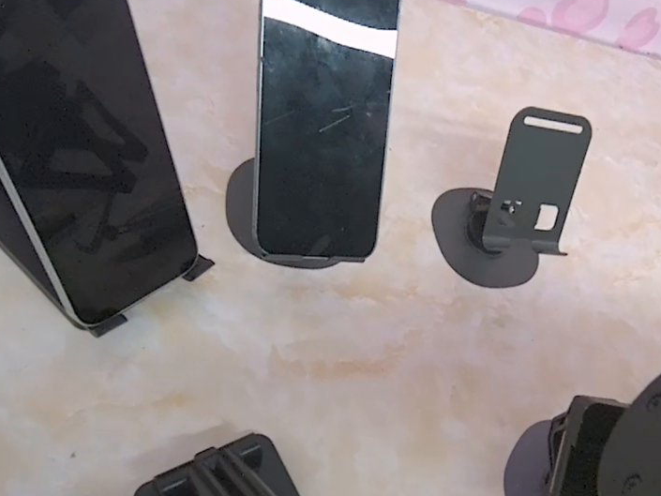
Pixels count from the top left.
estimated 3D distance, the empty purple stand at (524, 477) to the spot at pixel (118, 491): 22.0 cm
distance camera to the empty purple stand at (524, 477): 35.4 cm
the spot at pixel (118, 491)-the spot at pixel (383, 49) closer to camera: the spot at pixel (118, 491)
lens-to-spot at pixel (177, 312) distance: 37.5 cm
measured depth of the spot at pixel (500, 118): 53.7 cm
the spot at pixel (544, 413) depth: 38.2 cm
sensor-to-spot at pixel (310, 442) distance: 34.4 cm
